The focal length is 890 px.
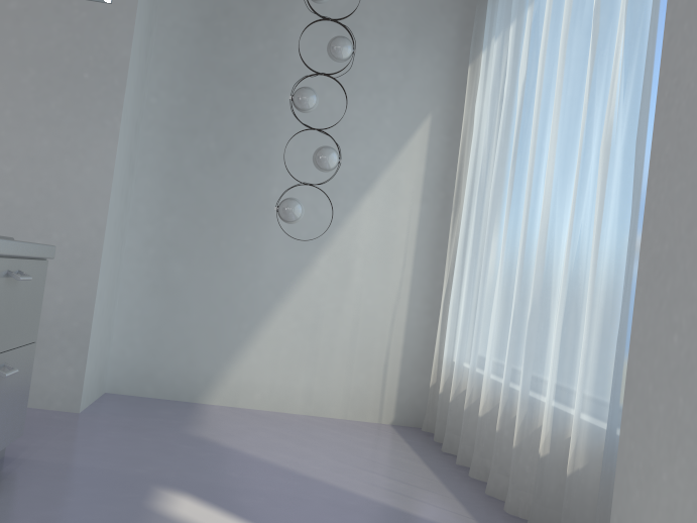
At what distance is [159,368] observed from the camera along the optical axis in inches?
234

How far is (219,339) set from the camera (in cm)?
598

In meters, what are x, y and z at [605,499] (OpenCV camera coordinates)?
(0.84, 0.77, 2.93)

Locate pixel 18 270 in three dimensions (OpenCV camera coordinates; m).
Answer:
(-1.25, 0.03, 3.40)

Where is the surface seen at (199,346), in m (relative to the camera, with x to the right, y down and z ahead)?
(-0.99, 0.56, 5.97)

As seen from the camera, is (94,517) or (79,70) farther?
(79,70)

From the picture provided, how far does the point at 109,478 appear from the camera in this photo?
12.1 ft

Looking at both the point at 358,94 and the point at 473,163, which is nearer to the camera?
the point at 473,163

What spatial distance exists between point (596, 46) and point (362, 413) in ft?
10.7

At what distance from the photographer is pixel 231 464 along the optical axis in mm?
4215

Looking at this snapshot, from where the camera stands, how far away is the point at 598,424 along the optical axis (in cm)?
319

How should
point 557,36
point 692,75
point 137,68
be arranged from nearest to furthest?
point 692,75, point 557,36, point 137,68

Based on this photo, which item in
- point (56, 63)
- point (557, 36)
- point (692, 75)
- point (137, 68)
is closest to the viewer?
point (692, 75)

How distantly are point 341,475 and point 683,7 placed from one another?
262 centimetres

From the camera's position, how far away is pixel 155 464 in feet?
13.2

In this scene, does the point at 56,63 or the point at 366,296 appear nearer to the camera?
the point at 56,63

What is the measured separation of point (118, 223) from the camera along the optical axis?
5.49m

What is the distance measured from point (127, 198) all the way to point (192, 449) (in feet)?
6.40

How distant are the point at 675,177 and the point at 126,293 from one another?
4123 mm

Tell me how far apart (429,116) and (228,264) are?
1.71m

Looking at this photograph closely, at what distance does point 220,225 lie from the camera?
5.99 metres

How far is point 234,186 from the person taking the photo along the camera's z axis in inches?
236

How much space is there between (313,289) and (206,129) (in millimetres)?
1290
